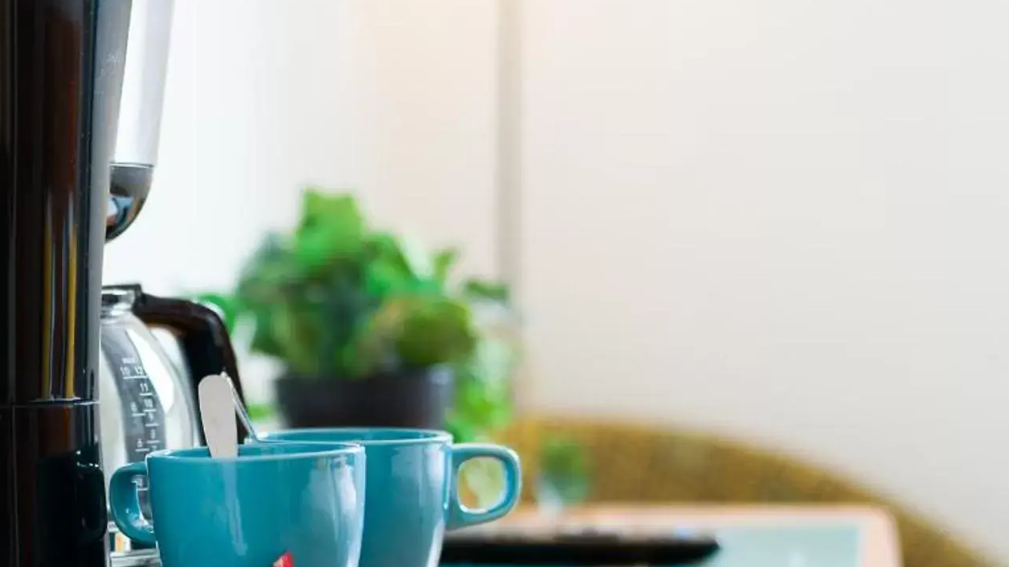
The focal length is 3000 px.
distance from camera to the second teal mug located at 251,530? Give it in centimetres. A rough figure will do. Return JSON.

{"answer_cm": 121}

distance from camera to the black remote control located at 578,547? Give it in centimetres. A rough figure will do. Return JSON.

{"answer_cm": 184}

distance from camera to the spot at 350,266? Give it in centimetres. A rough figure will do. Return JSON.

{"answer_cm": 193}

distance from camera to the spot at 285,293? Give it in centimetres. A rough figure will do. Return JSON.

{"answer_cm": 192}

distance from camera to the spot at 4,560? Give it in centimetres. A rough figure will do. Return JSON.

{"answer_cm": 122}

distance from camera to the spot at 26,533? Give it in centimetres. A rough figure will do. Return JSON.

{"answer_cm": 123}

